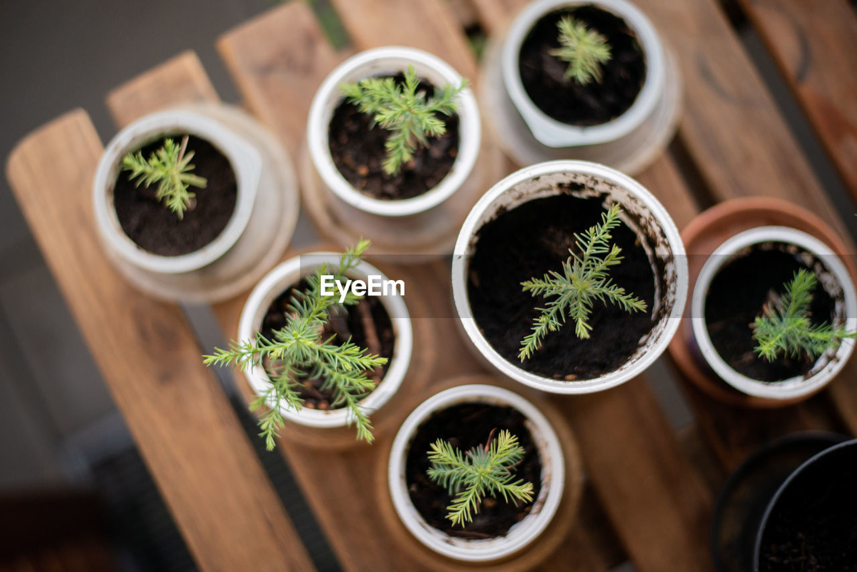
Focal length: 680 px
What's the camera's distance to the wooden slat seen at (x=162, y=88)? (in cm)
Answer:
About 39.5 centimeters.
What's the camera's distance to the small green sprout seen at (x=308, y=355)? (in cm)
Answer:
About 33.0 centimeters.
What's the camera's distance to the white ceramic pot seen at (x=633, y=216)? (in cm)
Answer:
About 30.9 centimeters.
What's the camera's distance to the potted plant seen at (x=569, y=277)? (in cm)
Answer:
About 29.8 centimeters.
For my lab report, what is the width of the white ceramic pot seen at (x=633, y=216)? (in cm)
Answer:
About 10.2 centimeters.
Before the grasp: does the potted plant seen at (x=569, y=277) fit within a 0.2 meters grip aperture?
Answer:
Yes.
